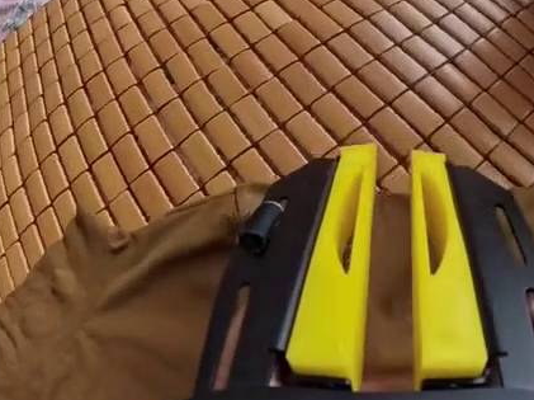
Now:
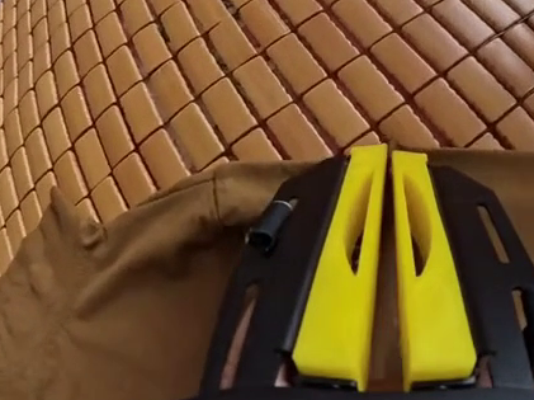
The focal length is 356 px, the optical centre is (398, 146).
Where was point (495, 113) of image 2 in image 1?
[428, 130]
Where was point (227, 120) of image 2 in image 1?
[227, 143]
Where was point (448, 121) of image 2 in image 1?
[394, 136]
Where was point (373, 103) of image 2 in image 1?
[338, 127]
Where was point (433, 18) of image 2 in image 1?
[381, 63]
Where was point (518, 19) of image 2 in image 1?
[446, 61]
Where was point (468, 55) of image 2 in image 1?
[408, 89]
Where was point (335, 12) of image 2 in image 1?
[307, 60]
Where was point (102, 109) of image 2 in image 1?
[117, 138]
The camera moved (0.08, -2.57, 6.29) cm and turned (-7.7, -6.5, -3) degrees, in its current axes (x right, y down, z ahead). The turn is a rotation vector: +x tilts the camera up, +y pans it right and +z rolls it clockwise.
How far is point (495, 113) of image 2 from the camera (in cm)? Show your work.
In image 1: (428, 130)
Lens distortion: small
Corrected for the turn = (428, 130) rotated by (7.7, 6.5, 3) degrees = (472, 84)
Shift in y = 84 - 113 = -29 px
Pixels from centre = 84 - 146 = -62 px
Depth = (focal length * move down - pixels from centre * move ahead) / shift = (356 * (-2.57) - (-62) * 6.29) / (-29) = (-914.92 - (-389.98)) / (-29) = -524.94 / (-29) = 18.1 cm
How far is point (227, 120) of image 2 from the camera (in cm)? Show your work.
In image 1: (227, 143)
Lens distortion: too large to triangulate
Estimated depth ~ 17.9 cm
